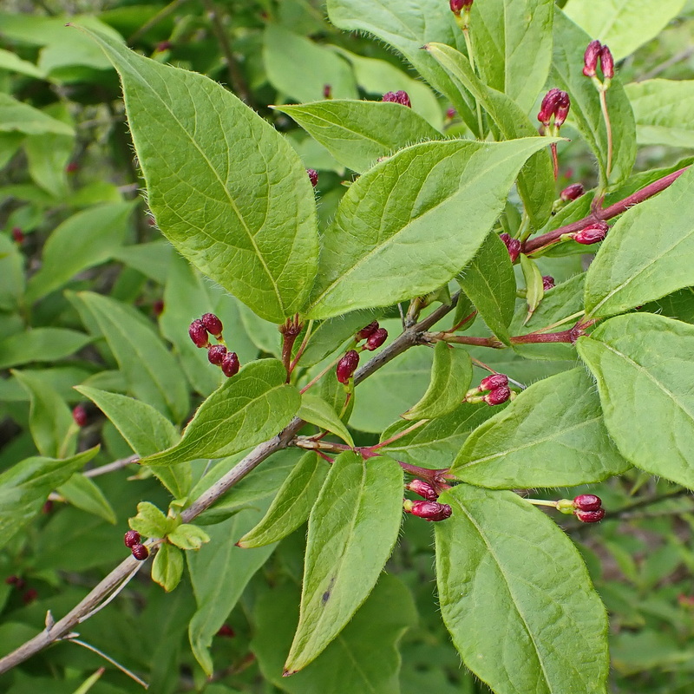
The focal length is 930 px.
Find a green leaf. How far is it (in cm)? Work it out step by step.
Position in the image: (220, 182)
Edge pixels: (87, 29), (301, 307)
Apparent size = √((301 − 87)² + (307 − 29)²) = 351 px
Physical size ≈ 7.2 cm
Distance from the camera = focal length × physical size / apparent size = 930 × 7.2 / 351 = 19.1 cm
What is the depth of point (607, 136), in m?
0.242
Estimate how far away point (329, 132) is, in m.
0.219
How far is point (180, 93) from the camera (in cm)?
18.5
